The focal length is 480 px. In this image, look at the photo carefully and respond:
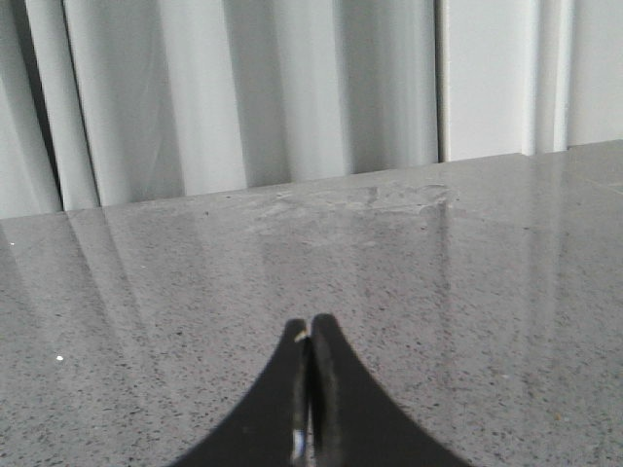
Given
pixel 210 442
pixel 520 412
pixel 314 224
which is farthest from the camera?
pixel 314 224

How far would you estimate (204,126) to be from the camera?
0.710 m

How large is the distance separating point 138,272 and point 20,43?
428mm

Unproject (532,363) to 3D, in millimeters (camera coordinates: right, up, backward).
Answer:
(127, -80, -274)

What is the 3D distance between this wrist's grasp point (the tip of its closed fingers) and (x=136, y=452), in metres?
0.178

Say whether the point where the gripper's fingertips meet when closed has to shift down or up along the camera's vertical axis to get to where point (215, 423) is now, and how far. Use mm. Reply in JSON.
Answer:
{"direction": "down", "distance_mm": 76}

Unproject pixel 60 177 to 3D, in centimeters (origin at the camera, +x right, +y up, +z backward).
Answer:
(-37.2, 6.7, -72.7)

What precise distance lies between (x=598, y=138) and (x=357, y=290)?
0.571m

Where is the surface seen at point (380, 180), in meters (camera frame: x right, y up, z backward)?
(0.104, 0.061, -0.696)

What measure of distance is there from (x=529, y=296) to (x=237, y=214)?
0.376 m

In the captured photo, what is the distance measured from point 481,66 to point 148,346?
59.9 cm

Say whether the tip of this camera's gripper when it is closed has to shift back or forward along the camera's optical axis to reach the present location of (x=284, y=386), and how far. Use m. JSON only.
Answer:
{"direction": "back", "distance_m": 0.035}

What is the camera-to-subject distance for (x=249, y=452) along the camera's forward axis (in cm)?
6.3

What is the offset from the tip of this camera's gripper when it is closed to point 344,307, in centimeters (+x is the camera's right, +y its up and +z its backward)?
(2.4, -3.2, -24.0)

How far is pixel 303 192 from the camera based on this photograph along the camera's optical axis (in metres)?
0.689

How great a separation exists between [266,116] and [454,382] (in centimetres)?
53.1

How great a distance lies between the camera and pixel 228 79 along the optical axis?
689 mm

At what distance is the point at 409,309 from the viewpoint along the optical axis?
345 millimetres

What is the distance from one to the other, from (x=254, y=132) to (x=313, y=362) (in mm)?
656

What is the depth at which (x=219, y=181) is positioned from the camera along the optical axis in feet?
2.441

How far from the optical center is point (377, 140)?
73.8 centimetres

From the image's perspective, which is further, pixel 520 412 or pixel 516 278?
pixel 516 278

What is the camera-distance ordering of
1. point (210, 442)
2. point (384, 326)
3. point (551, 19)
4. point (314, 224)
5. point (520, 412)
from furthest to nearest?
point (551, 19)
point (314, 224)
point (384, 326)
point (520, 412)
point (210, 442)

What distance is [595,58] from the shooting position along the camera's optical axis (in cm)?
70.3

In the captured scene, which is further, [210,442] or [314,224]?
[314,224]

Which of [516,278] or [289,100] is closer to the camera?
[516,278]

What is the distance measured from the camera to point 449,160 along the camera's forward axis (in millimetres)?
745
